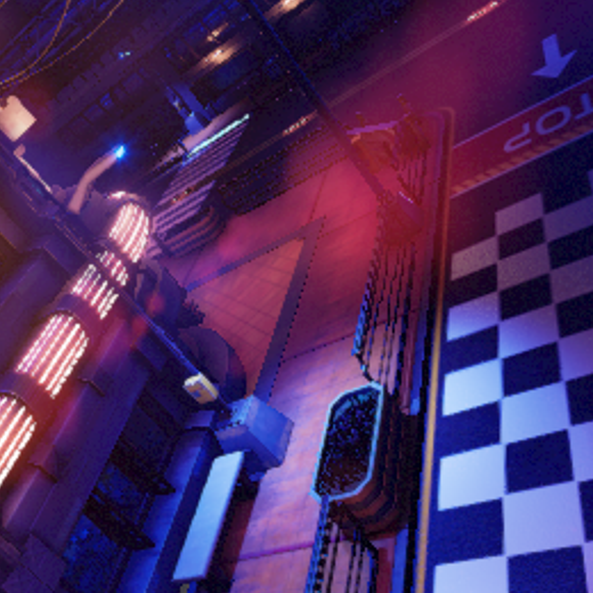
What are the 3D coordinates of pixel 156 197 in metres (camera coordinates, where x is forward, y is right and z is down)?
(36.81, -7.41, -5.12)

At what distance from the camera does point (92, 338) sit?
11273mm

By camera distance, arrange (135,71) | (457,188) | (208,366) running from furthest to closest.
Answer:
(135,71), (457,188), (208,366)

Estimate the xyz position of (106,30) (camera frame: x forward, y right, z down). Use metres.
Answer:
(39.88, -10.93, -15.03)

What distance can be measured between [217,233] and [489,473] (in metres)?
16.0

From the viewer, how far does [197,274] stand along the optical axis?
23.4m

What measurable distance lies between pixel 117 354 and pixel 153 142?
33642 millimetres

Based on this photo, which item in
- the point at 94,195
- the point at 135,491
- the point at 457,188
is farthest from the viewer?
the point at 457,188

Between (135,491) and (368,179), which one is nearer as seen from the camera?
(135,491)

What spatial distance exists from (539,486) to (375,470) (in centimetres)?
204

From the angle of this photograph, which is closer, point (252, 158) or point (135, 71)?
point (252, 158)

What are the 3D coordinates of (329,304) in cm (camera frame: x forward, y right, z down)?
(1662, 60, 17)

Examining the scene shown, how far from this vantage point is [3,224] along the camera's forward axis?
12.2 m

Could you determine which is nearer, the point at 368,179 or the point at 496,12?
the point at 368,179

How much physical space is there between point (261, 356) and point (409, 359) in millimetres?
4272

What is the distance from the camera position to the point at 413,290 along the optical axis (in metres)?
15.0

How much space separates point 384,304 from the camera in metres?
15.3

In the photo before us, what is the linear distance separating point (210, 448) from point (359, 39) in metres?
25.6

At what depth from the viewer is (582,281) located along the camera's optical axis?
12660 millimetres

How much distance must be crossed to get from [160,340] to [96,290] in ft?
6.96

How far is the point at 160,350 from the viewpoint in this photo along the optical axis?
1365cm

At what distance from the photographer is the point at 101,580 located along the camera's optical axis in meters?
11.6

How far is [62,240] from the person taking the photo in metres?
12.5
